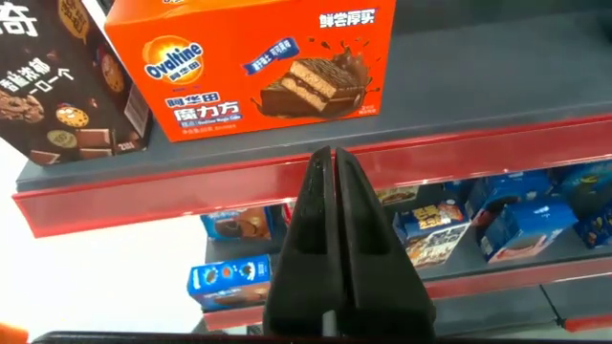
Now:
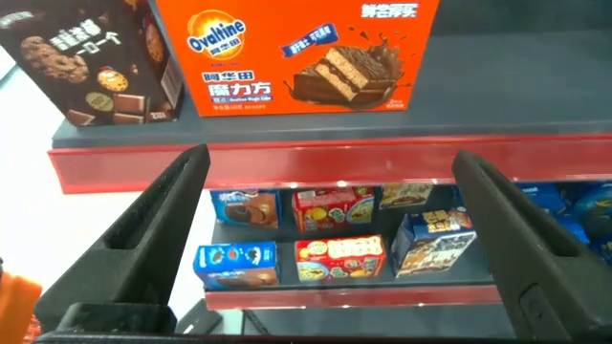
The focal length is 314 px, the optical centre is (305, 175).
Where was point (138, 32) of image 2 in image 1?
[92, 65]
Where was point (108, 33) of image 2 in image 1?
[60, 70]
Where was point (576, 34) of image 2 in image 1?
[540, 20]
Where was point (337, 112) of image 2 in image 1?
[310, 123]
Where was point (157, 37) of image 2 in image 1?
[115, 67]
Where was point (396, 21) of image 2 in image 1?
[356, 28]
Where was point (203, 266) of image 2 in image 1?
[197, 287]
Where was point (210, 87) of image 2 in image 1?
[176, 112]
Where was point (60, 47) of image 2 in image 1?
[11, 88]
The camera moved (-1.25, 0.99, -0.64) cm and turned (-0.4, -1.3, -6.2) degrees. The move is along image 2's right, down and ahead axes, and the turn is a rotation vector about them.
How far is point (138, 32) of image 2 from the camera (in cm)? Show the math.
In image 1: (92, 65)
Lens distortion: small
With the camera's turn undone = (92, 65) rotated by (0.4, 1.3, 6.2) degrees = (115, 42)
Shift in x = 115 − 138 = -23 px
Pixels from centre = 115 − 305 = -190 px
Depth = (focal length × move right − pixels from centre × move ahead) ÷ shift = (314 × (-1.25) − (-190) × (-0.64)) ÷ (-23) = (-392.5 − 121.6) ÷ (-23) = -514.1 ÷ (-23) = 22.4 cm
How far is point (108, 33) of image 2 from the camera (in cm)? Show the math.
In image 1: (60, 70)
Lens distortion: small
With the camera's turn undone = (60, 70) rotated by (0.4, 1.3, 6.2) degrees = (83, 44)
Shift in x = 83 − 108 = -25 px
Pixels from centre = 83 − 305 = -222 px
Depth = (focal length × move right − pixels from centre × move ahead) ÷ shift = (314 × (-1.25) − (-222) × (-0.64)) ÷ (-25) = (-392.5 − 142.08) ÷ (-25) = -534.58 ÷ (-25) = 21.4 cm
